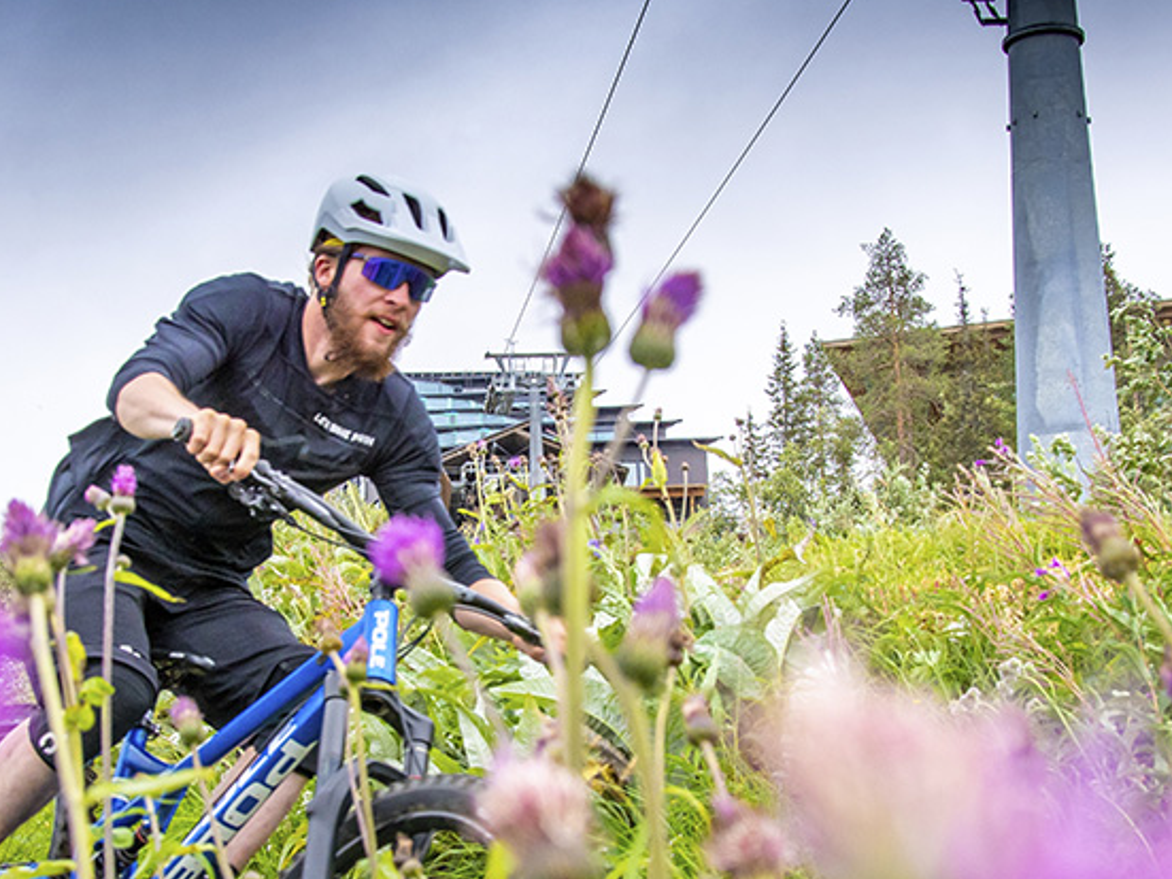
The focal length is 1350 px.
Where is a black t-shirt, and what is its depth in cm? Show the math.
Location: (290, 424)
Opposite edges: (73, 445), (430, 433)
Size in the image = sqrt((430 - 73)^2 + (445 - 433)^2) = 357 px
True size: about 67.8 cm
Depth = focal length * true size / size in the image = 1350 * 67.8 / 357 = 256.4 cm
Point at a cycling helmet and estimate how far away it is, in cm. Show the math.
Location: (388, 222)
Opposite edges: (322, 203), (464, 254)
Size in the image = sqrt((464 - 322)^2 + (254 - 203)^2) = 151 px
True size: about 28.6 cm
Depth = focal length * true size / size in the image = 1350 * 28.6 / 151 = 255.7 cm
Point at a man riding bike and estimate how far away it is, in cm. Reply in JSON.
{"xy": [188, 507], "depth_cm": 253.2}
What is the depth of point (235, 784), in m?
2.259
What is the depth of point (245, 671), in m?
2.535
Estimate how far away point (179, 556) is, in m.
2.582
